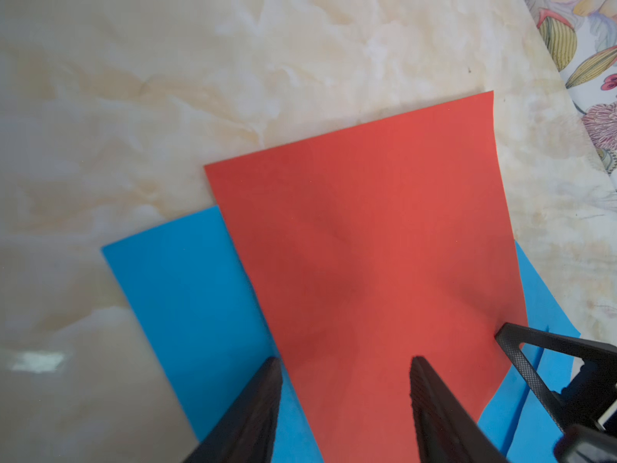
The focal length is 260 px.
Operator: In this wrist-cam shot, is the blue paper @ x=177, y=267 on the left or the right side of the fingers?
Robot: For the blue paper @ x=177, y=267, it's left.
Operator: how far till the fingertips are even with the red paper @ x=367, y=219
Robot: About 2in along the axis.
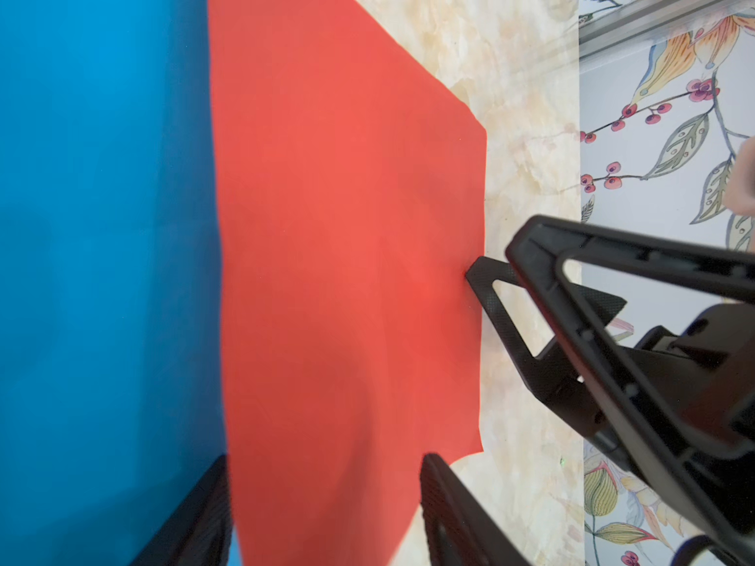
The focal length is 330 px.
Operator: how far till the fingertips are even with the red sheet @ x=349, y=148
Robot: About 3in along the axis.
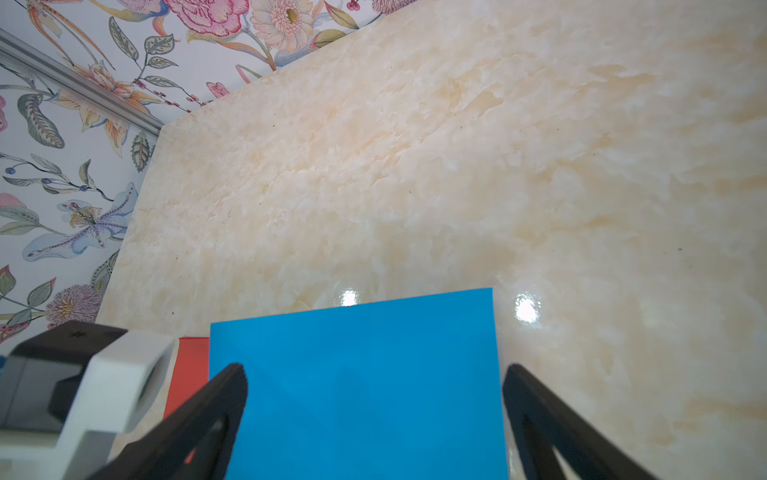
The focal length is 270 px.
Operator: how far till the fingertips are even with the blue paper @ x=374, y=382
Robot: About 2in along the axis.
